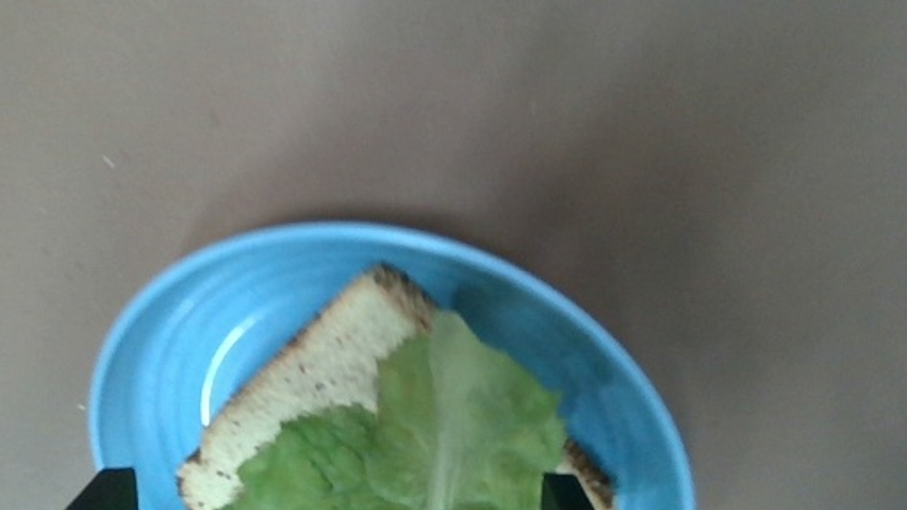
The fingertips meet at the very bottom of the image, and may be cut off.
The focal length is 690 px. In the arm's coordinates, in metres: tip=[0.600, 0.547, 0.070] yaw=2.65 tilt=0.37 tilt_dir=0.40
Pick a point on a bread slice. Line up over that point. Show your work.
Bread slice: at (325, 369)
Going straight down, the gripper lands at: (390, 376)
Error right in the picture: about -0.022 m
Error up in the picture: about -0.004 m
Picture right, in the arm's axes = (cos(yaw), sin(yaw)) = (cos(2.65), sin(2.65)) = (-0.882, 0.472)
Picture up, in the arm's axes = (-sin(yaw), cos(yaw)) = (-0.472, -0.882)
Move = error right * picture right + error up * picture up = -0.022 * (-0.882, 0.472) + (-0.004) * (-0.472, -0.882) = (0.021, -0.007) m
New position = tip + move = (0.600, 0.547) + (0.021, -0.007) = (0.621, 0.540) m
Distance to move = sqrt(0.021^2 + (-0.007)^2) = 0.022 m
Lined up before the move (within 0.02 m)? 0.022 >= 0.02, so no
